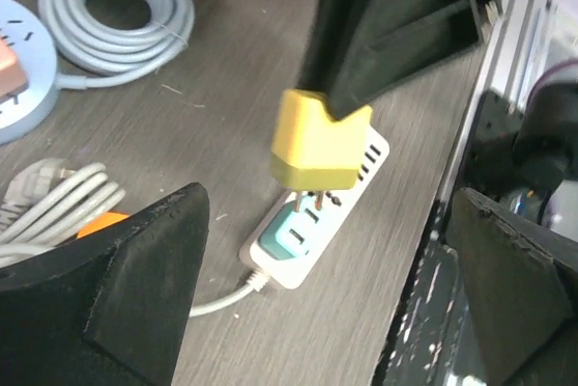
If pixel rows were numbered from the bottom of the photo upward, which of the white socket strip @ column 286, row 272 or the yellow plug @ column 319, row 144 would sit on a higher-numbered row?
the yellow plug
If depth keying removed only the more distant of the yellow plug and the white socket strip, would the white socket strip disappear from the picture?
yes
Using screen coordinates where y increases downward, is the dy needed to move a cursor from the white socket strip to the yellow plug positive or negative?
negative
